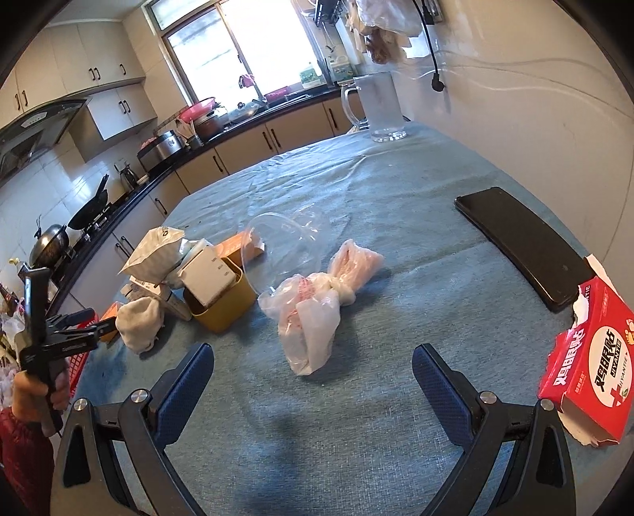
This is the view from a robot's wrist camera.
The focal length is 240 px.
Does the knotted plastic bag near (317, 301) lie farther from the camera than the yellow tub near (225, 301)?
no
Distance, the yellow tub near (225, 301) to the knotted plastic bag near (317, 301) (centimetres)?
Close to 10.4 centimetres.
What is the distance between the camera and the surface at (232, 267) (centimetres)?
I'd say 23.6 centimetres.
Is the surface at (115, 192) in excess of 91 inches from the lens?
no
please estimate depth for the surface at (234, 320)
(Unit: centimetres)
22.0 centimetres or so.
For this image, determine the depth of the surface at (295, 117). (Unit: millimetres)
I'd estimate 1242 millimetres.
